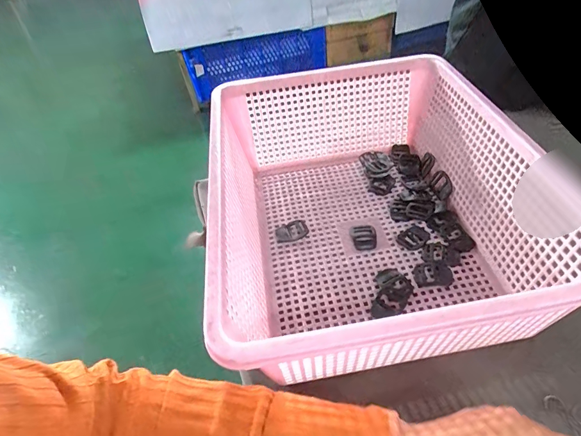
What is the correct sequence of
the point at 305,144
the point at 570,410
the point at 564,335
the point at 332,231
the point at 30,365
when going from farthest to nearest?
the point at 305,144, the point at 332,231, the point at 564,335, the point at 570,410, the point at 30,365

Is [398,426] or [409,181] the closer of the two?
[398,426]

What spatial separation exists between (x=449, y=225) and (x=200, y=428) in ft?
1.15

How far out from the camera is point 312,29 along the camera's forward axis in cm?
266.7

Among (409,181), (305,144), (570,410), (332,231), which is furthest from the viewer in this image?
(305,144)

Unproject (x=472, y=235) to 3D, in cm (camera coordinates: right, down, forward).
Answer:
(21.4, 2.0, 43.1)

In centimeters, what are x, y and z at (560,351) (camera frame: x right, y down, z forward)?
(23.7, 11.7, 31.9)

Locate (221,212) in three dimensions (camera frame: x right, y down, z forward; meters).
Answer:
(-0.059, -0.005, 0.327)

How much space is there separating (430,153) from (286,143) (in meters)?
0.21

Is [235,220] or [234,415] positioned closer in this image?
[234,415]

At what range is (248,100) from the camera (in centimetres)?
52.9

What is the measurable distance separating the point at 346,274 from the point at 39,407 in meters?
0.29

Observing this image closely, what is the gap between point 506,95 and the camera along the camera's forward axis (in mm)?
595

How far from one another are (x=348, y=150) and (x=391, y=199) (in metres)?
0.12

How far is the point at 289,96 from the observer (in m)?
0.52

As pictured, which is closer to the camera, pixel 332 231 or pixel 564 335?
pixel 564 335

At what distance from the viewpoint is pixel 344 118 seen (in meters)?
0.55

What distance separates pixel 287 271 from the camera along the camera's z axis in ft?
1.40

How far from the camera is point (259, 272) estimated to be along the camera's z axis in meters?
0.40

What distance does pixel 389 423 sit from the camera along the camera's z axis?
0.23 metres

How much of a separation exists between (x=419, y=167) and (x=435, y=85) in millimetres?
112

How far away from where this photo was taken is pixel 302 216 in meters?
0.49

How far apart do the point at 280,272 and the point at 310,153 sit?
0.731 feet
